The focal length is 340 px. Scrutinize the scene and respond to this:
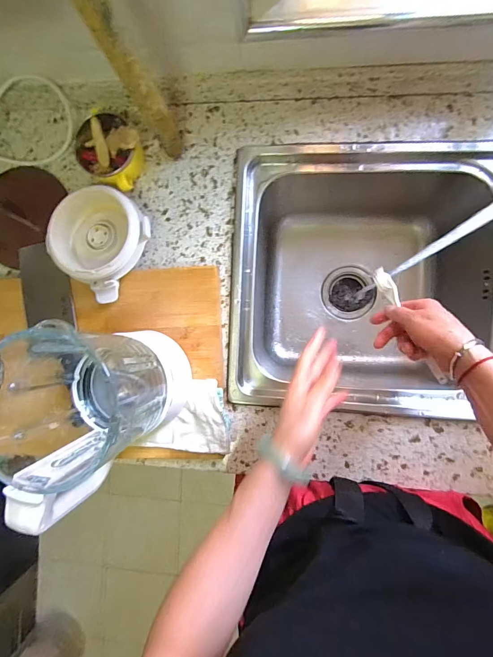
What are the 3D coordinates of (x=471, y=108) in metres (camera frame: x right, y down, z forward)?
(0.323, -0.316, 0.493)

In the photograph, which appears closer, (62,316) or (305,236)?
(62,316)

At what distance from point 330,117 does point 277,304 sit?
341 mm

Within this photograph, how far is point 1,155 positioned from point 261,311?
0.524 meters

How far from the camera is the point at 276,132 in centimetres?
52.9

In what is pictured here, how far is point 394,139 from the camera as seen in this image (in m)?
0.511

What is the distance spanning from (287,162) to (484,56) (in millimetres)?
275

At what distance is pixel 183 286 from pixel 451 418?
441mm

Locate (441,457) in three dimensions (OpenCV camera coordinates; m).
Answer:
(0.285, 0.189, 0.502)

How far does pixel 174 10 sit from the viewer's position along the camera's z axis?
1.466 ft

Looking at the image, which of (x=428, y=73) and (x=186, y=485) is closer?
(x=428, y=73)

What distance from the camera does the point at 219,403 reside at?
50.1cm

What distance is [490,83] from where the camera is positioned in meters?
0.473

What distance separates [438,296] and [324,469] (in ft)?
1.327

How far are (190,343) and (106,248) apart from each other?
0.196 m

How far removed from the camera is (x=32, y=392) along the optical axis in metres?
0.556

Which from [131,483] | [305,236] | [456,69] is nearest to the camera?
[456,69]

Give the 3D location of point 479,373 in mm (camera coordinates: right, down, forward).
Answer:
(239, 46, 352)

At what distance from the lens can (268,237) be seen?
0.691m

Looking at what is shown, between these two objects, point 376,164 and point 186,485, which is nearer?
point 376,164

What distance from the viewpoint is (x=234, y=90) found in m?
0.514

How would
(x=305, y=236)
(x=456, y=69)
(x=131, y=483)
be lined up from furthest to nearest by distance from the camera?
1. (x=131, y=483)
2. (x=305, y=236)
3. (x=456, y=69)

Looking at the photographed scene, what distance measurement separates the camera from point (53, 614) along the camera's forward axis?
1.354m
